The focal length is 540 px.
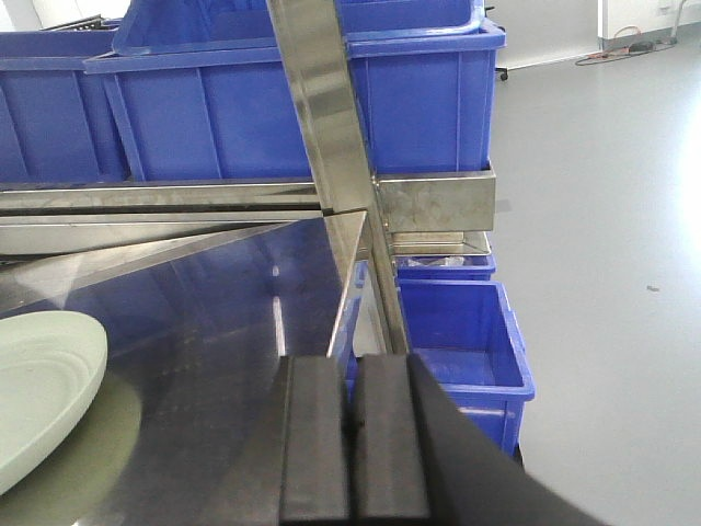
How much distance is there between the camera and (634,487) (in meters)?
1.162

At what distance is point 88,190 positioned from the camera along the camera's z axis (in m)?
0.677

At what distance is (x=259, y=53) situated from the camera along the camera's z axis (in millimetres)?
613

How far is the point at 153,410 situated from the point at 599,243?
203.3cm

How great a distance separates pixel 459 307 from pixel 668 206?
1461 millimetres

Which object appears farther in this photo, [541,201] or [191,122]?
[541,201]

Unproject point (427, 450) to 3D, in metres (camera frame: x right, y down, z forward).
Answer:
(0.012, 0.032, 0.085)

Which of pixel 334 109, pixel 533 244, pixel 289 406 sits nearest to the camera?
pixel 289 406

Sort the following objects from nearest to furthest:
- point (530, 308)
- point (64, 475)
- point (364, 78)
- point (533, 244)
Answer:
point (64, 475), point (364, 78), point (530, 308), point (533, 244)

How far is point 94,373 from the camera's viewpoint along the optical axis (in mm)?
365

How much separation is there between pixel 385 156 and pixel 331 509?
60.8 centimetres

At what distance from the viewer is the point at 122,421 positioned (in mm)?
355

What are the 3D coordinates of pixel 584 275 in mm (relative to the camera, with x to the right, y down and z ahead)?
(822, 105, 1909)

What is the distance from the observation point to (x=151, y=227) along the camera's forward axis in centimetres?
65.0

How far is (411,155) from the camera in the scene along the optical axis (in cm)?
65.8

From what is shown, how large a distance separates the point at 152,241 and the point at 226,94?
19.7cm

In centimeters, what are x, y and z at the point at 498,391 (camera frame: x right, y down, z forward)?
(24.8, 24.3, 90.3)

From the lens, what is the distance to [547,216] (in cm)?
236.5

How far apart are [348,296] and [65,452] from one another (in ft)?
0.748

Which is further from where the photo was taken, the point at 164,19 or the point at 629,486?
the point at 629,486

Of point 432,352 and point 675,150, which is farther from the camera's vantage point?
point 675,150

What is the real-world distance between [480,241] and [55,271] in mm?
502

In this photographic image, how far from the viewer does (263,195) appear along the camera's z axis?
65.9 cm
